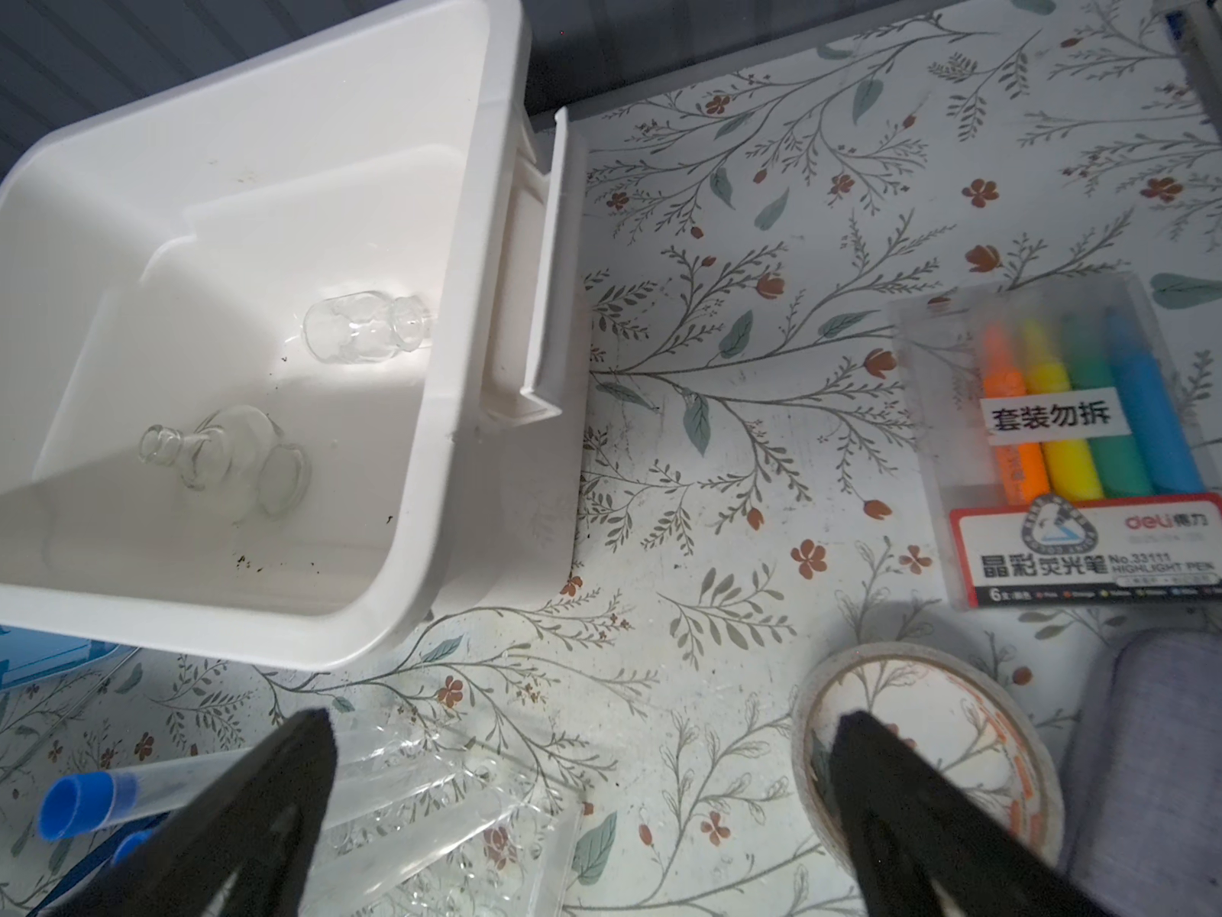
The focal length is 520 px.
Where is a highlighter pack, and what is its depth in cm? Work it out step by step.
Location: (1076, 507)
Endpoints: (1040, 281), (1104, 603)
Size in the image = √((1104 − 1040)² + (603 − 281)²) = 328 px
Actual size ≈ 14.1 cm
Distance from the camera = focal length × actual size / size in the image = 520 × 14.1 / 328 = 22.4 cm
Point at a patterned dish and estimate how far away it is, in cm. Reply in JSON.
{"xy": [948, 711], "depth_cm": 22.0}
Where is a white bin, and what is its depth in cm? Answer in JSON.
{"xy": [332, 170], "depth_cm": 28.2}
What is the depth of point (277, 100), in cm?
24.9
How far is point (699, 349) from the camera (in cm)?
30.9
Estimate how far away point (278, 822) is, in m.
0.078
